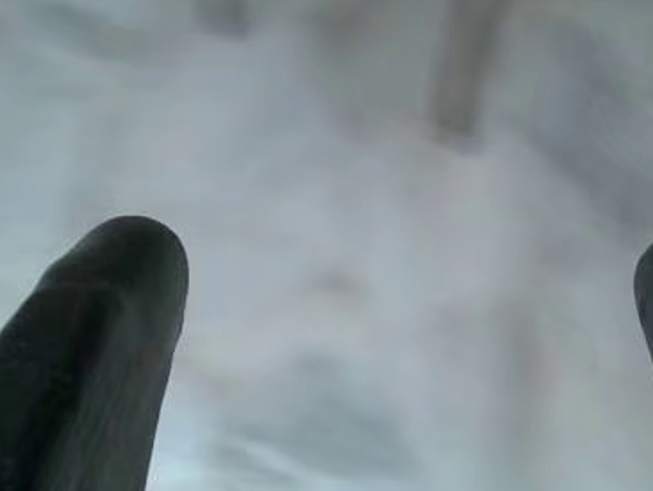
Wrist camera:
what is distance of pixel 459,381 to the camera
[meters] Round it. -> 0.76 meters
please estimate depth for the floor at 361,152
[meters] Round it. -> 0.90 meters
Looking at this photo, what's the depth of pixel 338,227? [meters] Round it. -> 0.88 meters
Is the camera more than 0.4 meters away from pixel 523,322? (Y/N) -> Y
How far from the camera would you say pixel 518,204 is? [meters] Round it. -> 0.79 meters
What is the depth value of pixel 420,58? [meters] Round it. -> 0.90 meters
I'd like the distance from the camera to pixel 318,259. [meters] Round it. -> 0.88 meters
Find the distance between pixel 391,409 and the camera. [meters] Round it. -> 0.79 meters
